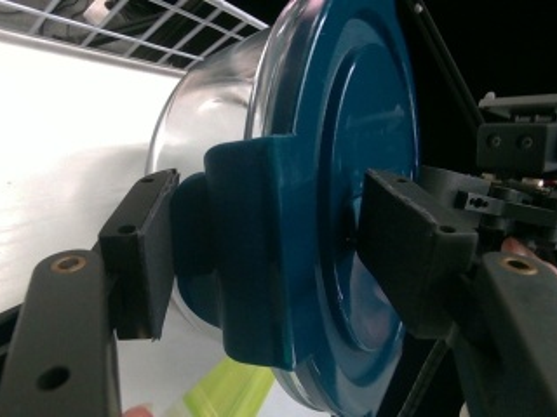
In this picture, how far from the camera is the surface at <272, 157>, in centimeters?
8.0

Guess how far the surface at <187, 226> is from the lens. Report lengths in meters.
0.098

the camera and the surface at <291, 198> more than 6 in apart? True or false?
False.

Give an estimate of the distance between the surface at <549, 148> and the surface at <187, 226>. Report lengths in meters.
0.223

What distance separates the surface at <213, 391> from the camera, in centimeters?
34.5

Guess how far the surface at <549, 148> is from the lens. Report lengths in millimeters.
227

